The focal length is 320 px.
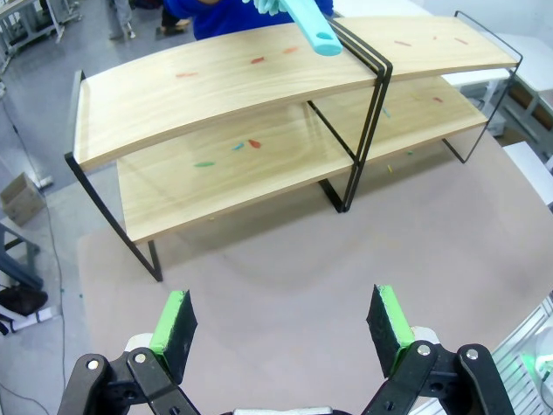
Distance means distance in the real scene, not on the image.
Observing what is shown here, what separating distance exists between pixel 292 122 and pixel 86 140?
0.380 m

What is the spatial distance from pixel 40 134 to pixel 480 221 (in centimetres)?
266.4

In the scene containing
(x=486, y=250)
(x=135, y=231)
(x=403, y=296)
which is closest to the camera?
(x=135, y=231)

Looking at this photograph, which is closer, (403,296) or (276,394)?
(276,394)

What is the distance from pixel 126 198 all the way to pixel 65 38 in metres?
3.819

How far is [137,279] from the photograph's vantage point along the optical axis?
22.99 inches

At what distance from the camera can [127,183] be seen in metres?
0.513

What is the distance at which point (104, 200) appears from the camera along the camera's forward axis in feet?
5.257

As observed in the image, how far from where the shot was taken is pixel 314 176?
523 mm

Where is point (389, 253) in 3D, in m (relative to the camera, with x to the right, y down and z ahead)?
(0.232, 0.095, 0.622)

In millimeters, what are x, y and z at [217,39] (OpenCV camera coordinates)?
(-90, -258, 437)

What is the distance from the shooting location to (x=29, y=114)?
2038 millimetres

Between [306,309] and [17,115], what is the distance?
293.5 cm

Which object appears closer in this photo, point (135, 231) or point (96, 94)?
point (96, 94)

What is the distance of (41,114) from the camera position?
2.026 m

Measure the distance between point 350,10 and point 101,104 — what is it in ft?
4.341

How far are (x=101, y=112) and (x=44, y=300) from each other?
1.447 m

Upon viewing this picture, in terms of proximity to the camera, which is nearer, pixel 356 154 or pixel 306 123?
pixel 356 154

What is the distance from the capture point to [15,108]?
2.105 metres

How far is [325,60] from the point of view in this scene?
0.408 meters

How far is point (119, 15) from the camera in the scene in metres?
2.445

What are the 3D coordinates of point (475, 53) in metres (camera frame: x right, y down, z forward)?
(0.374, -0.290, 0.464)

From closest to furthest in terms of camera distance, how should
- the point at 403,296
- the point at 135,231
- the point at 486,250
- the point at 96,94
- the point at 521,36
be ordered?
the point at 96,94, the point at 135,231, the point at 403,296, the point at 486,250, the point at 521,36
